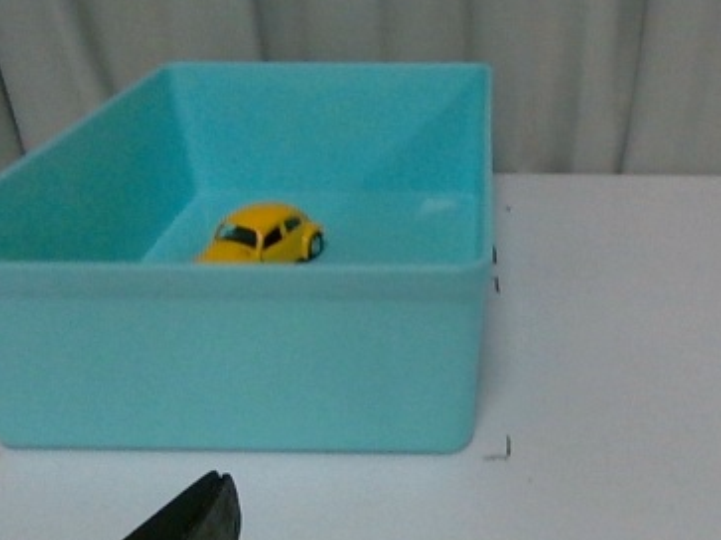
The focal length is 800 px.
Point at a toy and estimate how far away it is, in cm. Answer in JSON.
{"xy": [261, 231], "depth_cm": 51.0}
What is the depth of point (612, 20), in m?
0.583
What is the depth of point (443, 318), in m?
0.326
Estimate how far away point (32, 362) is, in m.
0.345
